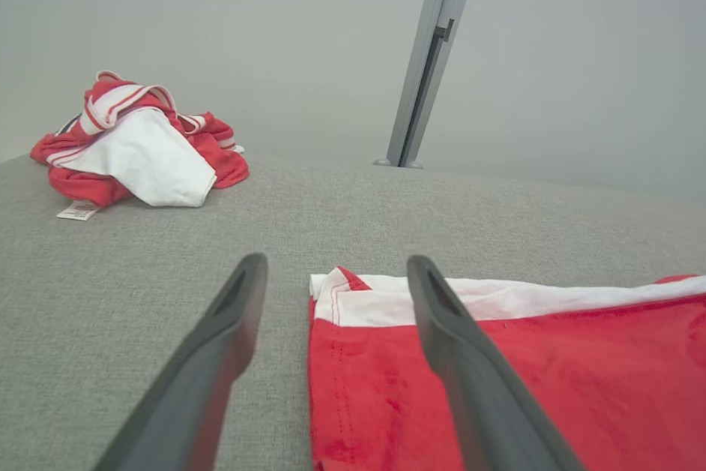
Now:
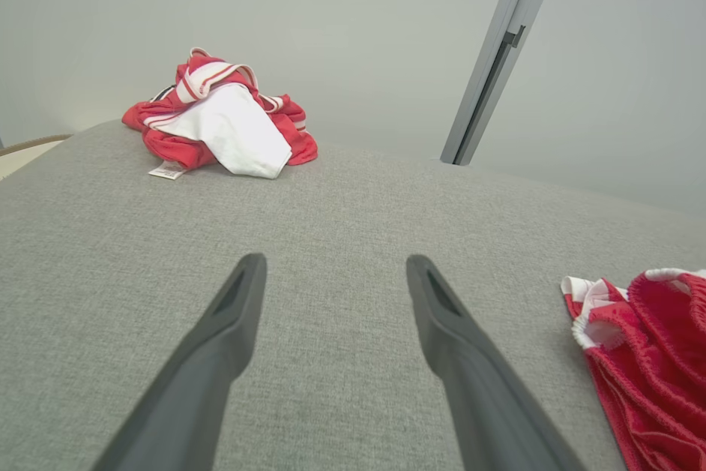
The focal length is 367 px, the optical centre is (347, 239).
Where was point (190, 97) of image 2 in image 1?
[96, 128]
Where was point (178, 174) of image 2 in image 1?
[91, 213]
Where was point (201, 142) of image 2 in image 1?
[111, 177]
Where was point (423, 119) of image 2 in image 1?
[365, 120]
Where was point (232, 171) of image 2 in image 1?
[151, 204]
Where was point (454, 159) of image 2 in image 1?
[399, 159]
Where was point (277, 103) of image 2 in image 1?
[199, 123]
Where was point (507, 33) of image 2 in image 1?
[437, 27]
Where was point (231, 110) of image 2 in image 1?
[143, 138]
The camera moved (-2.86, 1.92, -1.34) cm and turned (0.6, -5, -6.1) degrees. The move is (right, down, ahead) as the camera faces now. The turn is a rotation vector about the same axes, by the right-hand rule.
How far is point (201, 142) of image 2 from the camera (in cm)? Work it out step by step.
In image 1: (111, 177)
Lens distortion: small
With the camera's turn undone = (111, 177) rotated by (-0.6, 5, 6.1) degrees = (161, 162)
Disparity in x = 161 - 201 = -40 px
Pixels from centre = 161 - 347 = -186 px
Depth = (focal length * move right - pixels from centre * move ahead) / disparity = (367 * (-2.86) - (-186) * (-1.34)) / (-40) = (-1049.62 - 249.24) / (-40) = -1298.86 / (-40) = 32.5 cm
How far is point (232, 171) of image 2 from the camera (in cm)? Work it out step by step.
In image 1: (151, 204)
Lens distortion: small
With the camera's turn undone = (151, 204) rotated by (-0.6, 5, 6.1) degrees = (195, 191)
Disparity in x = 195 - 232 = -37 px
Pixels from centre = 195 - 347 = -152 px
Depth = (focal length * move right - pixels from centre * move ahead) / disparity = (367 * (-2.86) - (-152) * (-1.34)) / (-37) = (-1049.62 - 203.68) / (-37) = -1253.3 / (-37) = 33.9 cm
